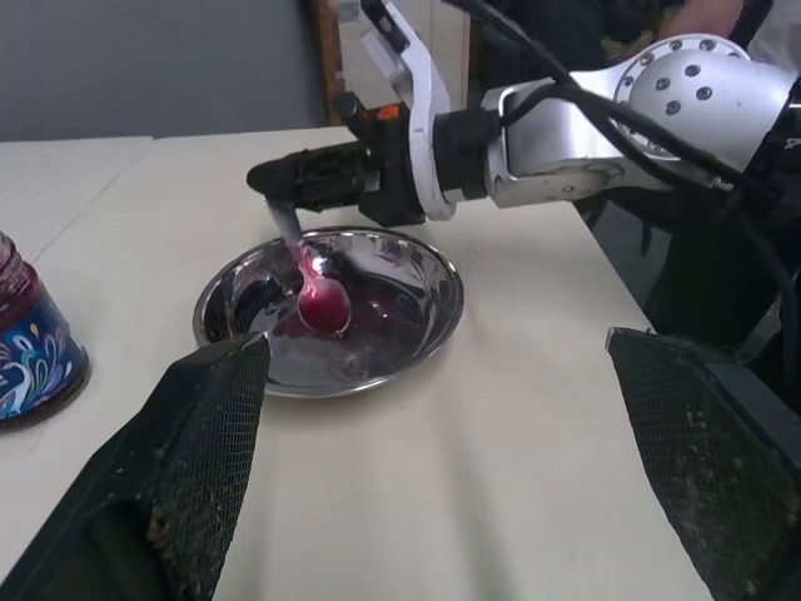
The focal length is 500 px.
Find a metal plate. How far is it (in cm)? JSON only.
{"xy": [404, 288], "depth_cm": 28.1}
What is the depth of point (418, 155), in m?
0.234
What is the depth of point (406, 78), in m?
0.248
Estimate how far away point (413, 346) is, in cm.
25.0
